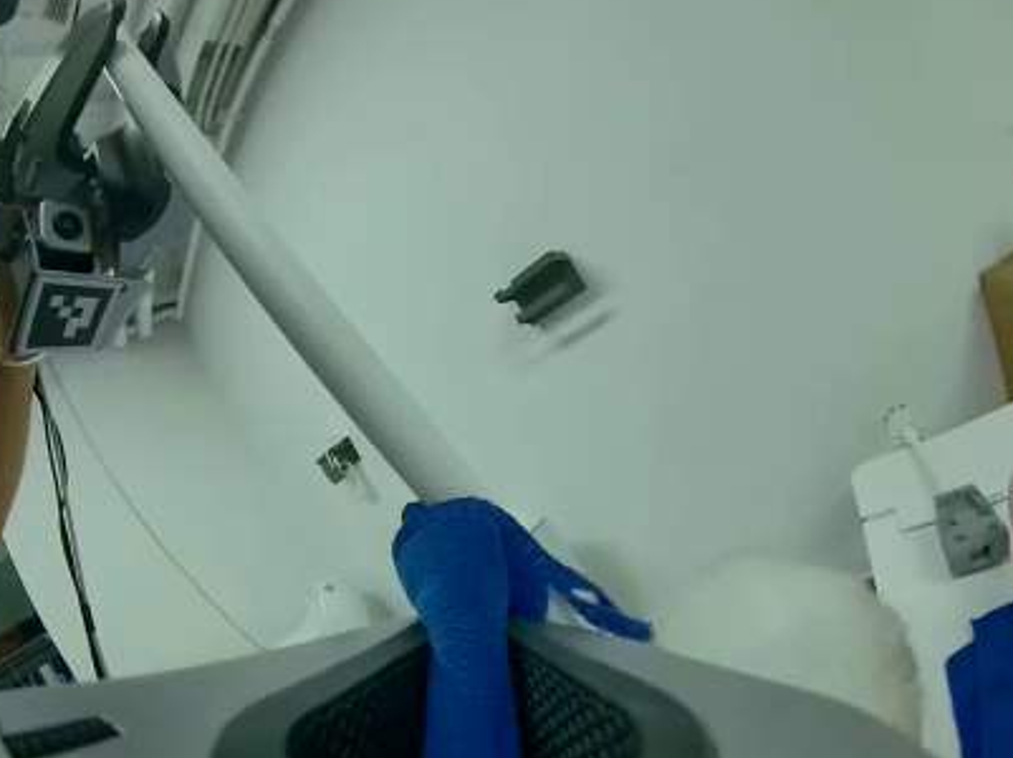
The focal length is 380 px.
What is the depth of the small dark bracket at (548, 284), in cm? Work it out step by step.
Real span ≈ 16.2 cm
Edge pixels: (519, 308), (574, 264)
Apparent span = √((574 − 519)² + (308 − 264)²) = 70 px
Depth = focal length × real span / apparent span = 380 × 16.2 / 70 = 87.9 cm
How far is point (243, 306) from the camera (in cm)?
168.9
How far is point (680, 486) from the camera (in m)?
0.860
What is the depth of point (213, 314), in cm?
190.7
